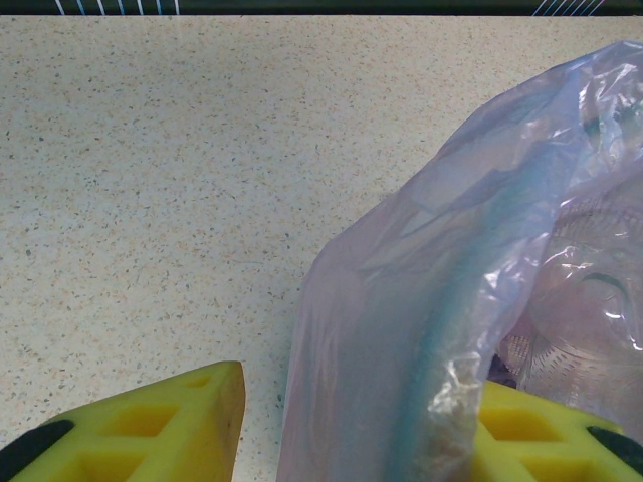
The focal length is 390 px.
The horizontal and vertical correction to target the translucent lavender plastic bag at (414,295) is 0.016m to the right and 0.032m up.
